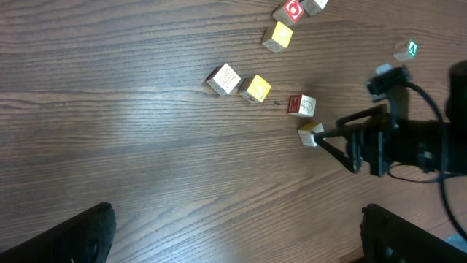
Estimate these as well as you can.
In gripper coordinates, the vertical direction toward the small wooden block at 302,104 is down.
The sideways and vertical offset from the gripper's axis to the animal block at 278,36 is 6.4 centimetres to the right and 4.6 centimetres up.
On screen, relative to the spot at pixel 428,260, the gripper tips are higher.
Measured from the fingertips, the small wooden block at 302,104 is 30.6 centimetres away.
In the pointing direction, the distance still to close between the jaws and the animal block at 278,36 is 30.3 centimetres.
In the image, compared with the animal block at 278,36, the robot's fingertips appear lower.
